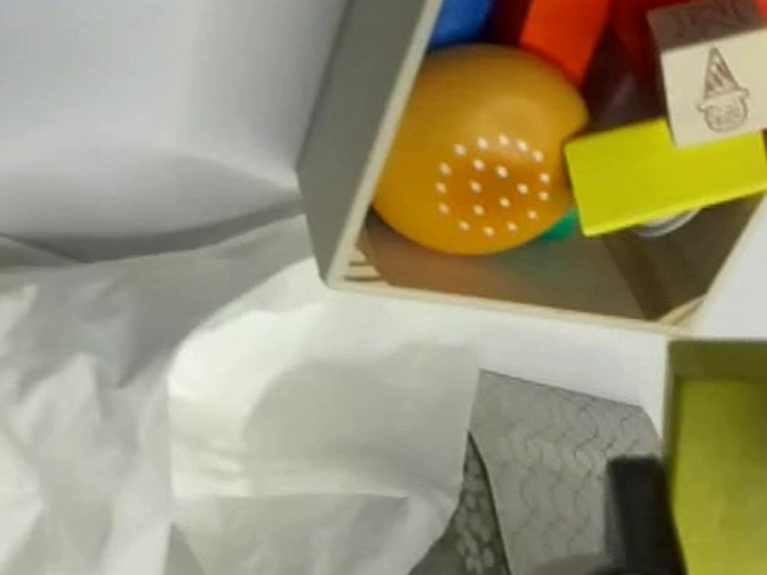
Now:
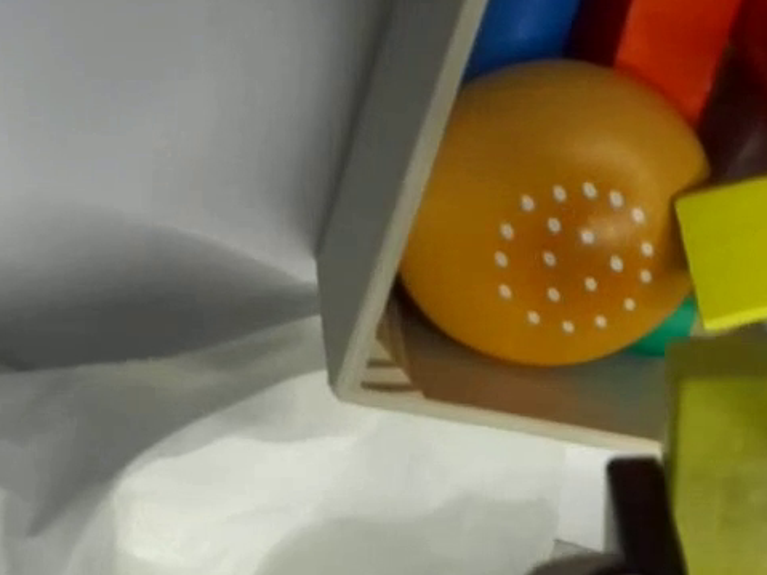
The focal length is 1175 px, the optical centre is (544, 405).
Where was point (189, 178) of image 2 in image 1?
[202, 117]
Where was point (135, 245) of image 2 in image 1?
[161, 167]
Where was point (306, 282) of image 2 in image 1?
[291, 190]
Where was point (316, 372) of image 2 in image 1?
[305, 261]
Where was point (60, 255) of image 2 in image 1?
[105, 175]
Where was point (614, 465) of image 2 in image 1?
on the gripper
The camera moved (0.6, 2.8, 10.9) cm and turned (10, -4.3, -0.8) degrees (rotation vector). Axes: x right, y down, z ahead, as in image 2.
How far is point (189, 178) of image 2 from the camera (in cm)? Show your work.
Same point in image 1: (202, 117)
Lens distortion: small
Without the rotation = (202, 117) rotated by (-10, 4.3, 0.8) degrees = (306, 327)
Shift in y = 327 - 178 = 149 px
Pixels from centre = 327 - 405 = -78 px
Depth = (focal length * move down - pixels from centre * move ahead) / shift = (1175 * 2.8 - (-78) * 10.9) / 149 = (3290 - (-850.2)) / 149 = 4140.2 / 149 = 27.8 cm
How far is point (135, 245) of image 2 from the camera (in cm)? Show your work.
Same point in image 1: (161, 167)
Lens distortion: small
Without the rotation = (161, 167) rotated by (-10, 4.3, 0.8) degrees = (265, 374)
Shift in x = 265 - 135 = 130 px
Pixels from centre = 265 - 544 = -279 px
Depth = (focal length * move right - pixels from centre * move ahead) / shift = (1175 * 0.6 - (-279) * 10.9) / 130 = (705 - (-3041.1)) / 130 = 3746.1 / 130 = 28.8 cm
